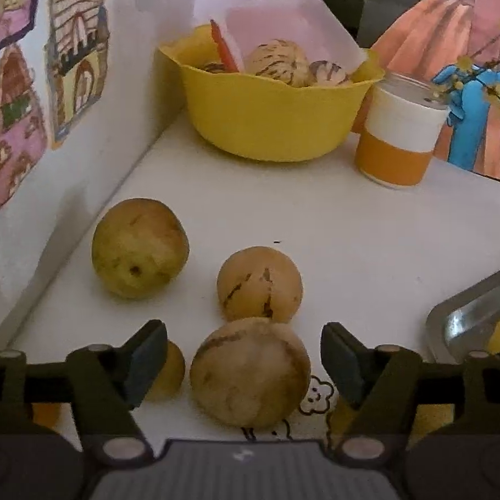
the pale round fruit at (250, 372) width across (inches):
1.9
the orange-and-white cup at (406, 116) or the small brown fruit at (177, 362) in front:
small brown fruit
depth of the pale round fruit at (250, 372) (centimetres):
15.1
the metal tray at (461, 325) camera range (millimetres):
231
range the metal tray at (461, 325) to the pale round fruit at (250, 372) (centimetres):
15.9
